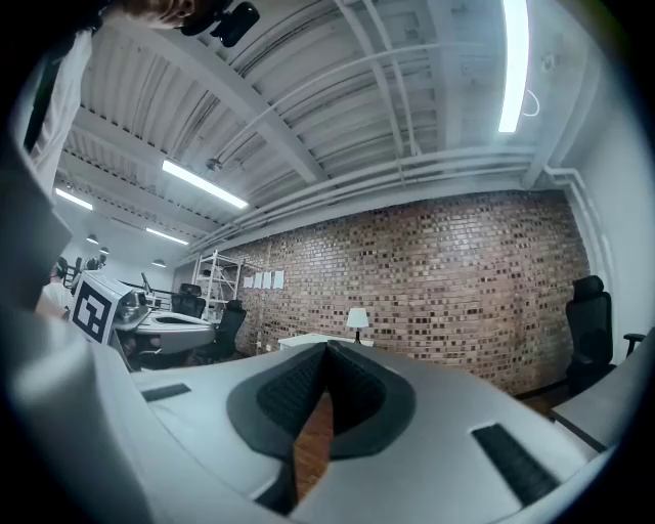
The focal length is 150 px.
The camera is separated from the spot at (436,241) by 1.4 m.
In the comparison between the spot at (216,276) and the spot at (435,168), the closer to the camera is the spot at (435,168).
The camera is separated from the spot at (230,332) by 1.7 m.
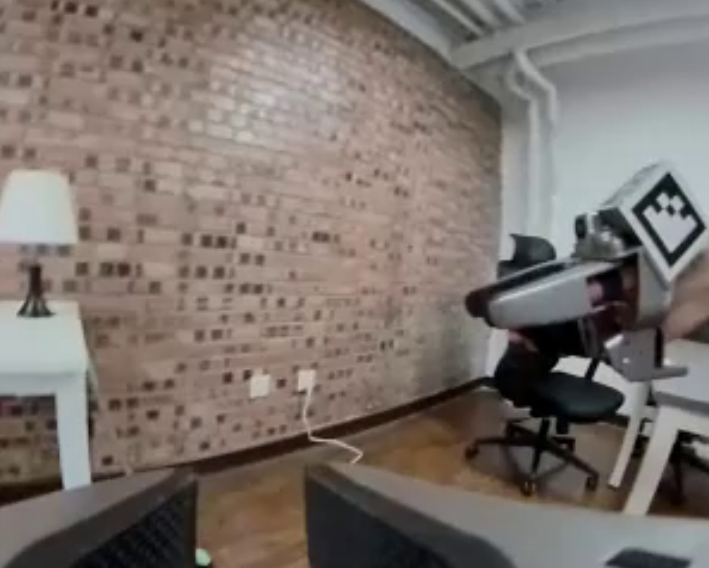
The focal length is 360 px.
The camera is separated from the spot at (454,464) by 1.7 m.
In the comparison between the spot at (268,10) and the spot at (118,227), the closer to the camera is the spot at (118,227).
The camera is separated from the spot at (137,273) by 1.0 m.
